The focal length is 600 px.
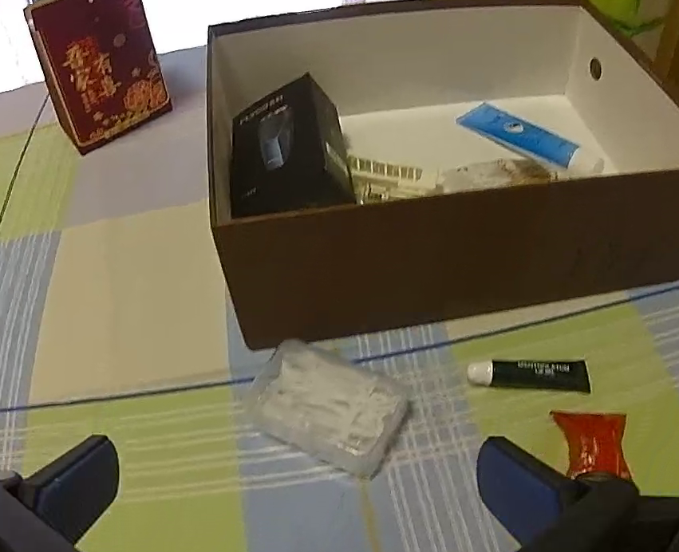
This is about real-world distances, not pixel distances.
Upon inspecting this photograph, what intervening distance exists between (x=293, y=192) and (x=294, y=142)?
0.154 ft

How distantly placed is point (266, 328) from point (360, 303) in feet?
0.203

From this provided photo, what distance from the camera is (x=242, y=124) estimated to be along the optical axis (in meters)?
0.478

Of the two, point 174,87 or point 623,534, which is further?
point 174,87

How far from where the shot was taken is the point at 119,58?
49.0 cm

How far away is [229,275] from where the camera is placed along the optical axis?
332mm

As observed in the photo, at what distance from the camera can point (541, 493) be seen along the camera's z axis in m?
0.100

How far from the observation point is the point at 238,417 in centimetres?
36.5

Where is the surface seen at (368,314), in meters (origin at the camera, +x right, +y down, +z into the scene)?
(0.018, 0.025, 0.383)

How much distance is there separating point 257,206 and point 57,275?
0.178 meters

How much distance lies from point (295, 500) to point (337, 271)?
136mm

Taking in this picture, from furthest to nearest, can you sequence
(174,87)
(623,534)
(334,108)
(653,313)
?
(174,87) → (334,108) → (653,313) → (623,534)

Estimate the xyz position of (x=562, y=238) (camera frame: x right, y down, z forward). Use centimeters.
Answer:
(13.9, -2.4, 35.3)

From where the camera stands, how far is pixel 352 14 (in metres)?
0.472

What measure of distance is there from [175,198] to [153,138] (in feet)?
0.322

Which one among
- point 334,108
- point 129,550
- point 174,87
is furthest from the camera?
point 174,87

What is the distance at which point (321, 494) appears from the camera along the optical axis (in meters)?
0.332

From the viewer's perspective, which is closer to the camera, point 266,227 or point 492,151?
point 266,227

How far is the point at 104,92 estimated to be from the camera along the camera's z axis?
504 mm

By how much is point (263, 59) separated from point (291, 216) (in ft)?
0.809

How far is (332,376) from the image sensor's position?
14.03 inches

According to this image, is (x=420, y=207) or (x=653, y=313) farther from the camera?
(x=653, y=313)

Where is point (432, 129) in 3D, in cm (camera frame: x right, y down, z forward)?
(8.7, -13.6, 53.9)
